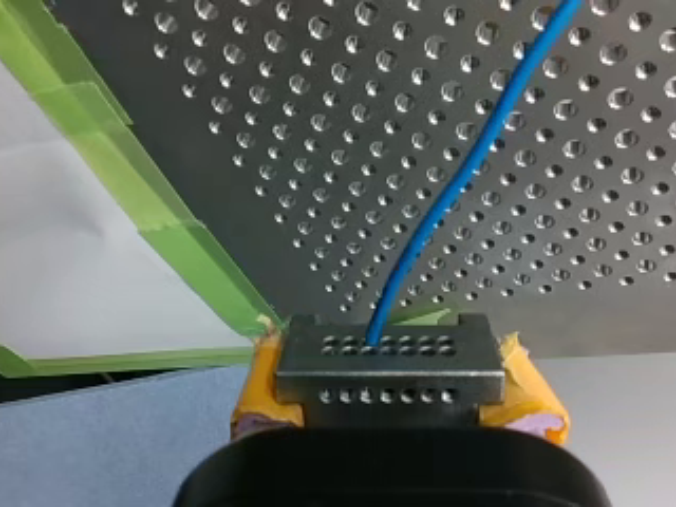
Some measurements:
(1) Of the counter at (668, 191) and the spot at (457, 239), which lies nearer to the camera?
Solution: the counter at (668, 191)
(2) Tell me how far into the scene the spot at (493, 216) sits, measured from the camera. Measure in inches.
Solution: 11.9 in
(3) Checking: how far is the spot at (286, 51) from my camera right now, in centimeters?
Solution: 25.9 cm
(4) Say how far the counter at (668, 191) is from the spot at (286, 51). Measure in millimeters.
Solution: 171 mm
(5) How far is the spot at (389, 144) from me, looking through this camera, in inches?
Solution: 11.1 in
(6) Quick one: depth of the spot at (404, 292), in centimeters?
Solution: 36.5 cm
